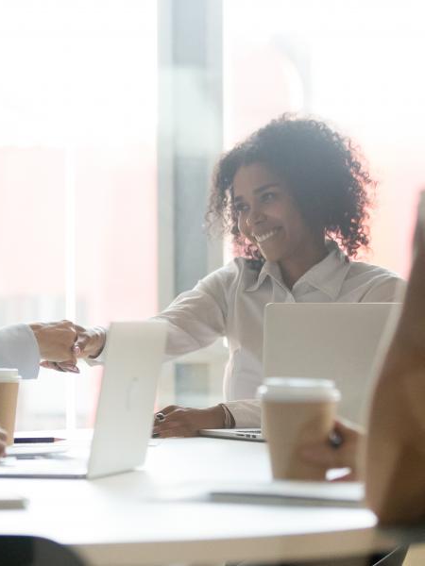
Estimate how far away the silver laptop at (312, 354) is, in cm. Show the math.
Endpoints: (202, 433), (399, 304)
Real span ≈ 32.9 cm
Apparent span = sqrt((399 - 202)^2 + (433 - 304)^2) = 235 px
Focal length ≈ 1780 px
Distance from the camera = focal length * real span / apparent span = 1780 * 32.9 / 235 = 249.2 cm
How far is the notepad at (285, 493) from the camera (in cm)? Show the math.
Endpoints: (208, 493), (364, 495)
Real span ≈ 17.3 cm
Apparent span = sqrt((364 - 208)^2 + (495 - 493)^2) = 156 px
Distance from the camera = focal length * real span / apparent span = 1780 * 17.3 / 156 = 197.4 cm
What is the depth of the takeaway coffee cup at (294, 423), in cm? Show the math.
Endpoints: (299, 378), (299, 480)
Real span ≈ 11.8 cm
Apparent span = 480 - 378 = 102 px
Distance from the camera = focal length * real span / apparent span = 1780 * 11.8 / 102 = 205.9 cm
